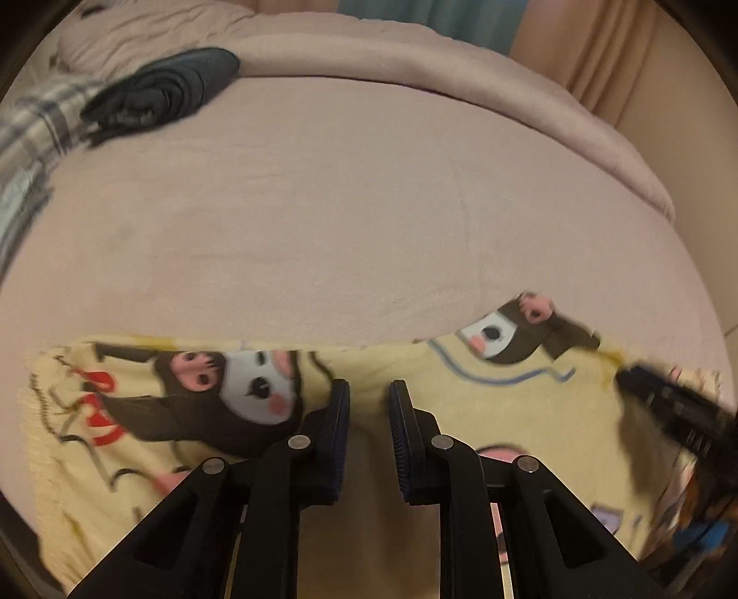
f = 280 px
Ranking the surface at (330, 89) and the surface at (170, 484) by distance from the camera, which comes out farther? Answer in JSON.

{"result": "surface at (330, 89)"}

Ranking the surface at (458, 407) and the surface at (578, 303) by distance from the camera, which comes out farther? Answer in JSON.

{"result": "surface at (578, 303)"}

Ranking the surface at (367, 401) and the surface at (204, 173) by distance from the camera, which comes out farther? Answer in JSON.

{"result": "surface at (204, 173)"}

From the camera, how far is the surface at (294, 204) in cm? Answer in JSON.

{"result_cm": 16.7}

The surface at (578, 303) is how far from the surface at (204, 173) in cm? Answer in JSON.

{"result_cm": 29.9}

